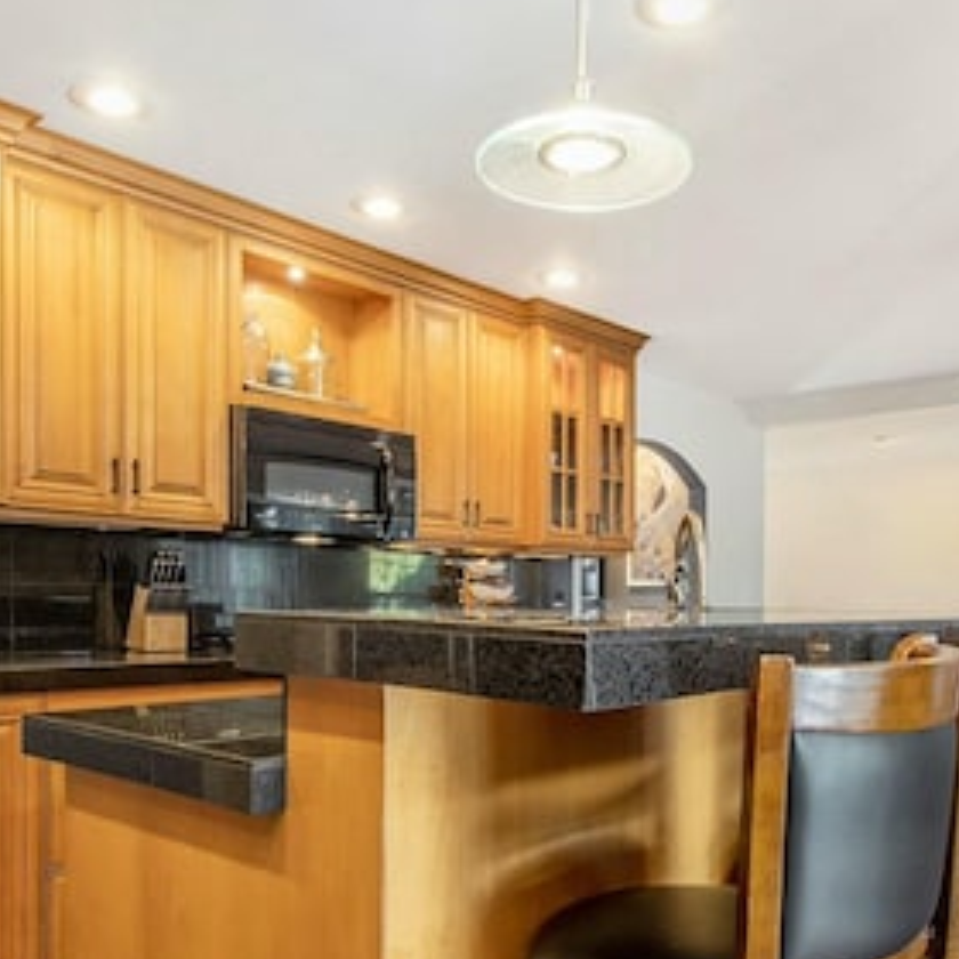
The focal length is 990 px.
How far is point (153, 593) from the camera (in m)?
3.346
